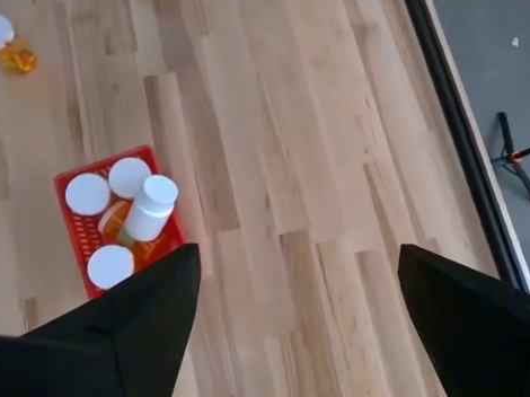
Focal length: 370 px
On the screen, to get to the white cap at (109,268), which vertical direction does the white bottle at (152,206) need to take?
Down.
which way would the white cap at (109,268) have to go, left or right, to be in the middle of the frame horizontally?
Right.
